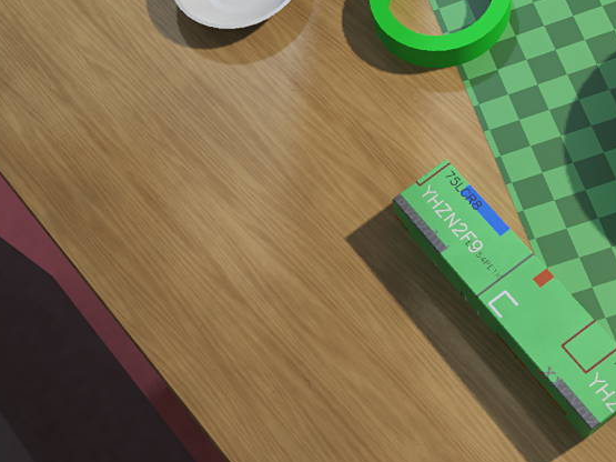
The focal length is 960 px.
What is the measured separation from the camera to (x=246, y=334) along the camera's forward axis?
25.58 inches

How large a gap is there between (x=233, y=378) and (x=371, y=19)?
0.284 metres

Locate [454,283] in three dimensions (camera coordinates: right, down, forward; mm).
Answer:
(94, 34, 629)

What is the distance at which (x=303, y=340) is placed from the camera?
64.2cm

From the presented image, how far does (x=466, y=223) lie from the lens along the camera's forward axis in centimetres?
61.2

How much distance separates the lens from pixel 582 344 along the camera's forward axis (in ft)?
1.887

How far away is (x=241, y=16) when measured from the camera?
2.404 feet

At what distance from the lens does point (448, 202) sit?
619 mm

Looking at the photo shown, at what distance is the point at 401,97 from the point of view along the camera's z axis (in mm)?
693

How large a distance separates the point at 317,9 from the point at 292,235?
183mm

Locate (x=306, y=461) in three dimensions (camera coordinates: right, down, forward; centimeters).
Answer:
(-0.1, 14.6, 61.5)

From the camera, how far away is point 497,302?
59.1 cm

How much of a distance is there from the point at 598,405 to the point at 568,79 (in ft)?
0.772
